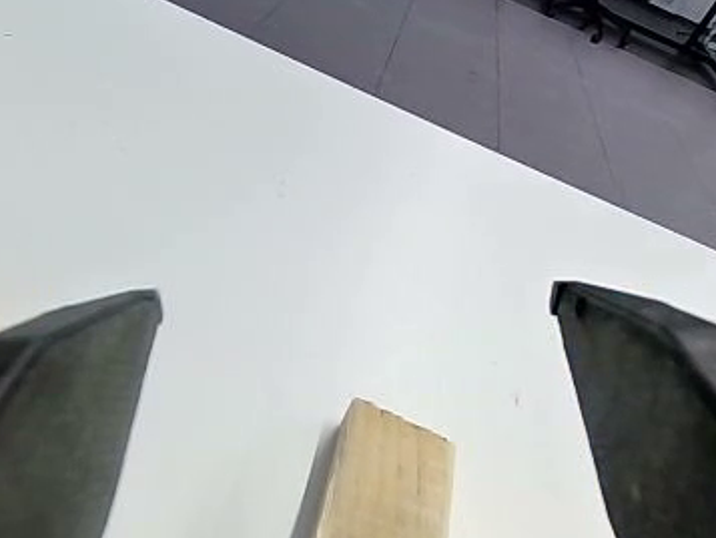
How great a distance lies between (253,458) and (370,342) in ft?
0.229

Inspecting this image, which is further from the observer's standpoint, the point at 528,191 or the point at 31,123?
the point at 528,191

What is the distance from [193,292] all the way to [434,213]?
0.457 ft

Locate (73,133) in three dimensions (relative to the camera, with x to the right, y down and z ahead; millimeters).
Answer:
(-126, -61, 272)

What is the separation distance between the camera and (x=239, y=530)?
178 millimetres

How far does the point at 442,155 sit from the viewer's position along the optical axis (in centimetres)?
36.7

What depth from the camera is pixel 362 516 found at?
0.566ft

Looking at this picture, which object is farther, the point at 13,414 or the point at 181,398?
the point at 181,398

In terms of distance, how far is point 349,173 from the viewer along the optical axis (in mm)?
321

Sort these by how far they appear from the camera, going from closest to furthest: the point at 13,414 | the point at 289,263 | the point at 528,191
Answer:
the point at 13,414, the point at 289,263, the point at 528,191

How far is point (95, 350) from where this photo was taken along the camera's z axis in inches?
3.20

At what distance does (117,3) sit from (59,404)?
0.354 m

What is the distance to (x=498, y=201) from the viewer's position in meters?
0.352

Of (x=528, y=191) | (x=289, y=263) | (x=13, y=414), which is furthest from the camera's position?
(x=528, y=191)

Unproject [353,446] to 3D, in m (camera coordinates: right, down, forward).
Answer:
(-0.001, 0.053, 0.187)

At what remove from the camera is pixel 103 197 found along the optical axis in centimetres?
25.3

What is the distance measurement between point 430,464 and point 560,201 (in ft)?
0.775

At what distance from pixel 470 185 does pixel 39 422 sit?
1.017ft

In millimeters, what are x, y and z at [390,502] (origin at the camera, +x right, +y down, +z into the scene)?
(9, 66, 178)

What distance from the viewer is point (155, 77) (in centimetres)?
32.1

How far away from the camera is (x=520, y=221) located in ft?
1.132

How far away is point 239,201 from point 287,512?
5.58 inches
